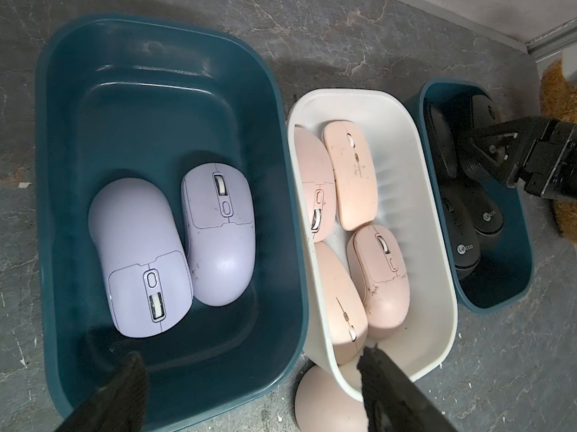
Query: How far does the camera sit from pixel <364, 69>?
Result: It's roughly 40.4 centimetres from the lens.
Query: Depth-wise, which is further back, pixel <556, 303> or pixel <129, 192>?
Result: That would be pixel <556, 303>.
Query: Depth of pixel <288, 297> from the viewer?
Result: About 25.0 centimetres.
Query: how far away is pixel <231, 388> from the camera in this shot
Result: Close to 21.6 centimetres.
